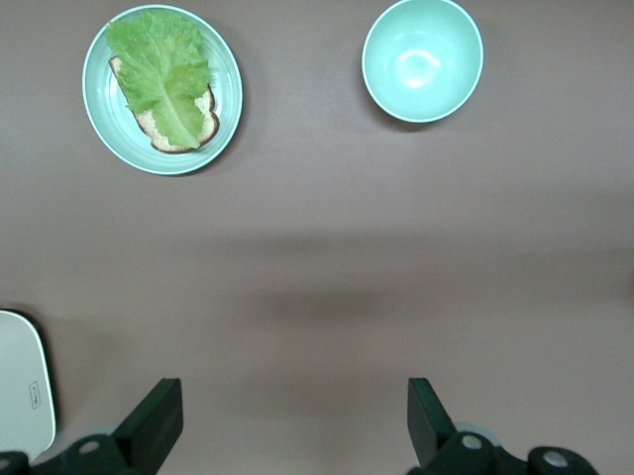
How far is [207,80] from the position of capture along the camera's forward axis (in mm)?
473

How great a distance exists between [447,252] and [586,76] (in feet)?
0.908

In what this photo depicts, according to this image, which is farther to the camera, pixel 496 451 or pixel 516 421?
pixel 516 421

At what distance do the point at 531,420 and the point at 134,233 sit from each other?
0.642 metres

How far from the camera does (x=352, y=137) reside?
0.497 meters

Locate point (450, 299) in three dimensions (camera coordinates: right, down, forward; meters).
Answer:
(0.182, 0.081, 0.537)

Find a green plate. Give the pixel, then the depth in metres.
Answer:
(231, 108), 0.486 metres

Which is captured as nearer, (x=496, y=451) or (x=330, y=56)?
(x=496, y=451)

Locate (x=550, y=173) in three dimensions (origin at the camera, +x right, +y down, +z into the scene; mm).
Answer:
(301, -89, 499)

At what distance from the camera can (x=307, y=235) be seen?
525 millimetres

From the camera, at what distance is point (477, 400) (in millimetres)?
567

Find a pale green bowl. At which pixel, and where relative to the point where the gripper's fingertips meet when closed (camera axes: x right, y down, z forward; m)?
[423, 58], offset (0.137, -0.286, 0.302)

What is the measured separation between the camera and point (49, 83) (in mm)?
495

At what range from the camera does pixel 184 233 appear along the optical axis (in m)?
0.529

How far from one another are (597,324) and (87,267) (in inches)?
28.70

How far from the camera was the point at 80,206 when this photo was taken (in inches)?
20.71

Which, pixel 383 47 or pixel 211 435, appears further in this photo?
pixel 211 435

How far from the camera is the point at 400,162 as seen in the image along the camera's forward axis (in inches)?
19.77

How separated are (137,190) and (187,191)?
0.070 metres
